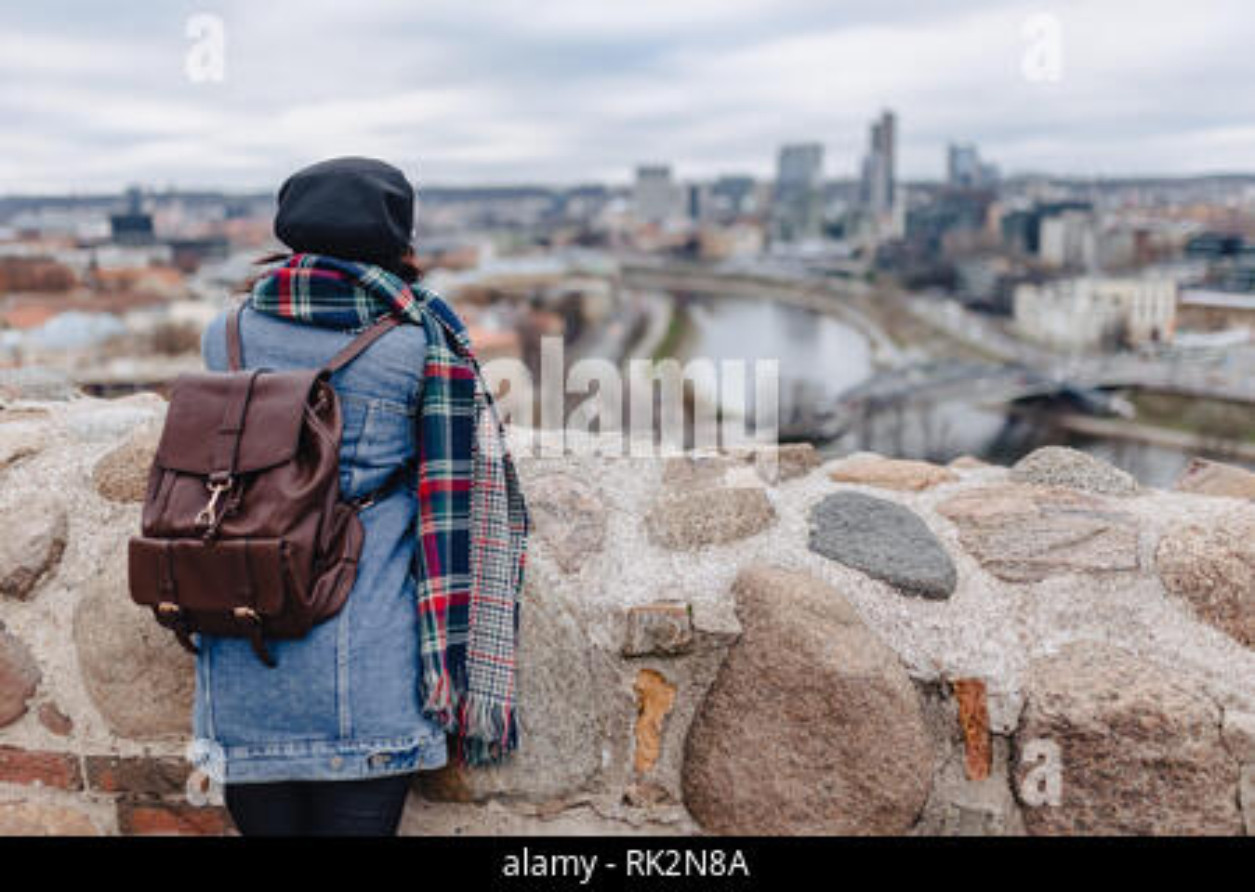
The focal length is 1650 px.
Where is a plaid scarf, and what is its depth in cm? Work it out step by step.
Location: (444, 500)
Edge pixels: (372, 266), (511, 745)
Apparent size = sqrt((511 - 372)^2 + (745 - 266)^2) = 499 px
Real size: about 76.3 cm
Depth = focal length * real size / apparent size = 1650 * 76.3 / 499 = 252.3 cm
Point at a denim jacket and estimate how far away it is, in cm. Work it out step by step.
Location: (377, 623)
Edge pixels: (316, 779), (350, 338)
Apparent size = sqrt((350 - 316)^2 + (779 - 338)^2) = 442 px
Real size: about 64.9 cm
Depth = focal length * real size / apparent size = 1650 * 64.9 / 442 = 242.3 cm
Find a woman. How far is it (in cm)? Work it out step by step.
Location: (411, 550)
Edge pixels: (361, 829), (377, 165)
Apparent size = sqrt((377 - 361)^2 + (829 - 165)^2) = 664 px
Real size: about 99.4 cm
Depth = focal length * real size / apparent size = 1650 * 99.4 / 664 = 247.0 cm
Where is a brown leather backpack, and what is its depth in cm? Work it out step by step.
Location: (252, 503)
Edge pixels: (193, 650), (283, 372)
Apparent size = sqrt((283 - 193)^2 + (650 - 372)^2) = 292 px
Real size: about 41.6 cm
Depth = focal length * real size / apparent size = 1650 * 41.6 / 292 = 235.1 cm
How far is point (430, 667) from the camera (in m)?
2.459
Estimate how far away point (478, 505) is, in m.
2.555
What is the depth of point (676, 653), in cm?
279.1
